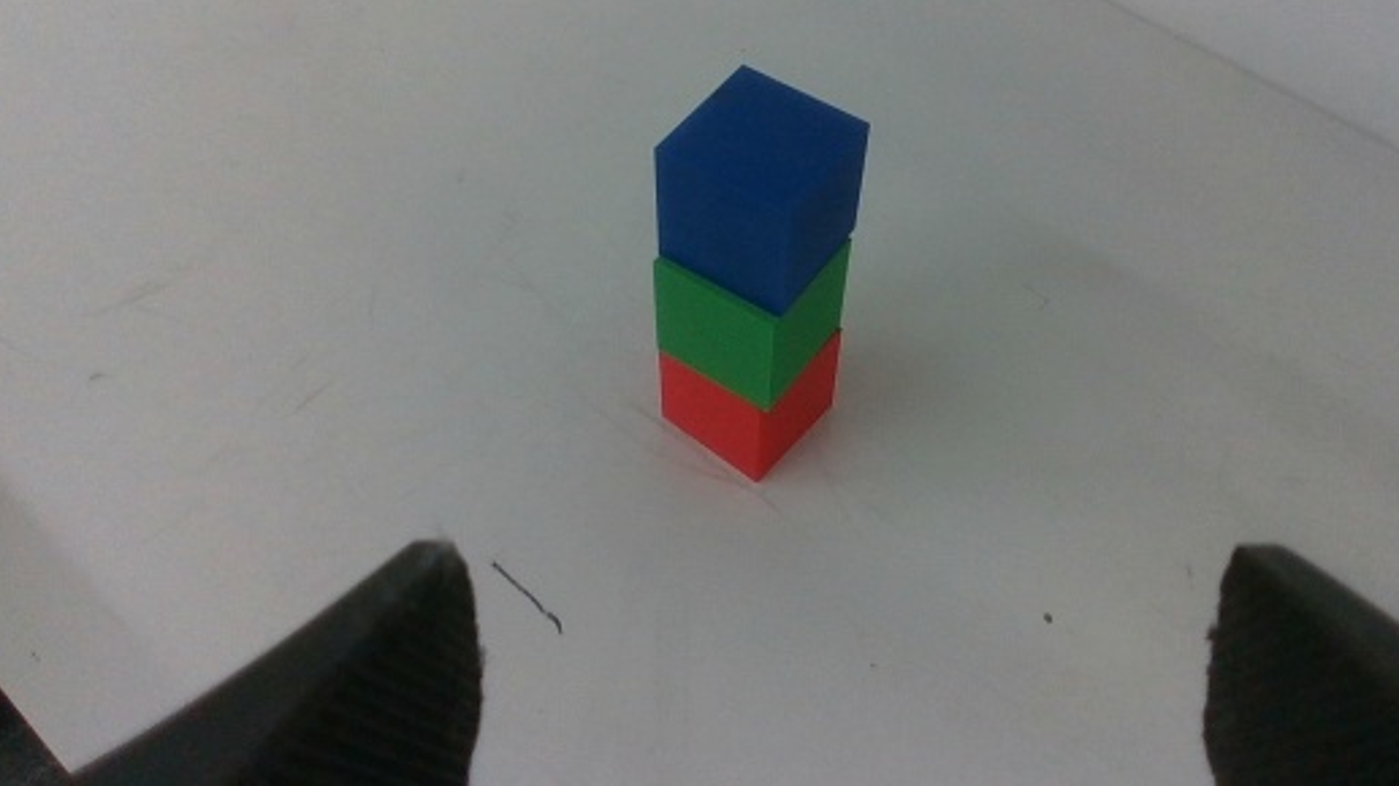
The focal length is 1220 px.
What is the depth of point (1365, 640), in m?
0.094
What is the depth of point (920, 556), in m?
0.461
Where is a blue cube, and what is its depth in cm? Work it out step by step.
Location: (763, 158)
Edges: (710, 278), (802, 93)
Size in the image = √((802 − 710)² + (278 − 93)²) = 207 px
True size ≈ 6.7 cm
Distance = focal length × true size ÷ size in the image = 1220 × 6.7 ÷ 207 = 39.5 cm
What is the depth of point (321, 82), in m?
0.611
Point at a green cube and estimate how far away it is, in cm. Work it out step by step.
Location: (749, 348)
Edges: (660, 338), (838, 322)
Size in the image = √((838 − 660)² + (338 − 322)²) = 179 px
True size ≈ 6.5 cm
Distance = focal length × true size ÷ size in the image = 1220 × 6.5 ÷ 179 = 44.3 cm
